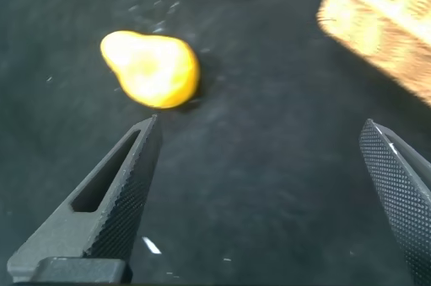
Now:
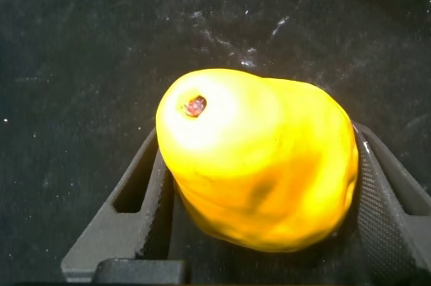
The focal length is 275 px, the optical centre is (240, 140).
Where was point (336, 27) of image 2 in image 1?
[200, 2]
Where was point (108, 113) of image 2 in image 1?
[96, 67]
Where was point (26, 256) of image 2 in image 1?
[73, 133]
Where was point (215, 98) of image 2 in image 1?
[117, 42]
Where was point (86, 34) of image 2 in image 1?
[79, 29]
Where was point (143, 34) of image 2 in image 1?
[107, 24]
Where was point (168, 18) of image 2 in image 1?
[118, 13]
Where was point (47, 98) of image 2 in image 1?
[67, 65]
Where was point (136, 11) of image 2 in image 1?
[102, 12]
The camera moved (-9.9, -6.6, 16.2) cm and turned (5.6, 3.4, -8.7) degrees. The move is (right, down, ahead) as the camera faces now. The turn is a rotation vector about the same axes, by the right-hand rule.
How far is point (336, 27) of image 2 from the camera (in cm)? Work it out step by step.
Same point in image 1: (200, 2)
Lens distortion: small
Without the rotation = (200, 2) rotated by (-5.6, -3.4, 8.7) degrees = (204, 28)
Parallax in x = 204 − 336 = -132 px
Pixels from centre = 204 − 240 = -36 px
Depth = (focal length × move right − pixels from centre × move ahead) / parallax = (275 × (-9.9) − (-36) × 16.2) / (-132) = (-2722.5 − (-583.2)) / (-132) = -2139.3 / (-132) = 16.2 cm
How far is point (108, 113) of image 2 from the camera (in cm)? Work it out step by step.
Same point in image 1: (96, 67)
Lens distortion: small
Without the rotation = (96, 67) rotated by (-5.6, -3.4, 8.7) degrees = (89, 71)
Parallax in y = 71 − 113 = -42 px
Pixels from centre = 71 − 140 = -69 px
Depth = (focal length × move down − pixels from centre × move ahead) / parallax = (275 × (-6.6) − (-69) × 16.2) / (-42) = (-1815 − (-1117.8)) / (-42) = -697.2 / (-42) = 16.6 cm
